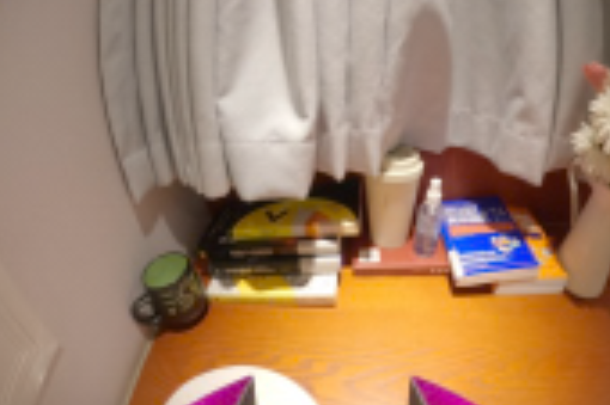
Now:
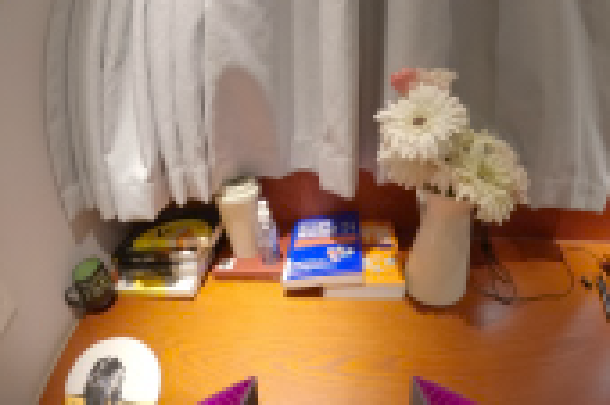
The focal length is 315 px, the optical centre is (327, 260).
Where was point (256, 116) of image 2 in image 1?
[435, 74]
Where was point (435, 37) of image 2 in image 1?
[597, 37]
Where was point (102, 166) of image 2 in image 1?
[214, 115]
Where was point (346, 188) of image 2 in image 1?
[538, 174]
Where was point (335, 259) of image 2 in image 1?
[506, 251]
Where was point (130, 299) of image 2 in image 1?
[233, 308]
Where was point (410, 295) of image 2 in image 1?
[567, 288]
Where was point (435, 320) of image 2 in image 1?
[591, 313]
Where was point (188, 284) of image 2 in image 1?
[327, 285]
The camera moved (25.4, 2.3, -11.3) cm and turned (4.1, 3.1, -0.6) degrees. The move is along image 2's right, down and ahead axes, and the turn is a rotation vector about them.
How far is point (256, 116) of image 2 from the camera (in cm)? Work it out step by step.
In image 1: (435, 74)
Lens distortion: too large to triangulate
Depth by eye ≈ 49.6 cm
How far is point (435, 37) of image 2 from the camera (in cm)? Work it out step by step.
In image 1: (597, 37)
Lens distortion: too large to triangulate
Depth by eye ≈ 39.1 cm
